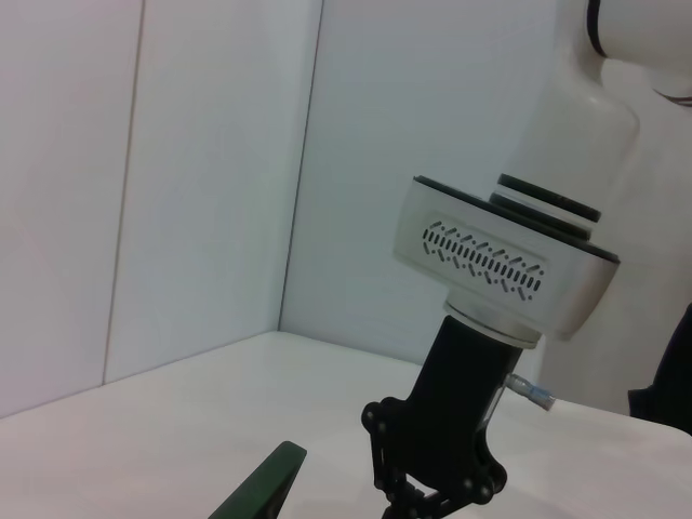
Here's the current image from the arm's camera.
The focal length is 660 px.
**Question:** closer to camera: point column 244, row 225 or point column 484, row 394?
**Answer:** point column 484, row 394

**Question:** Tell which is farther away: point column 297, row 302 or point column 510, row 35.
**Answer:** point column 297, row 302

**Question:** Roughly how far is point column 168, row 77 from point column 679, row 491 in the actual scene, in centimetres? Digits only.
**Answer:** 66.4

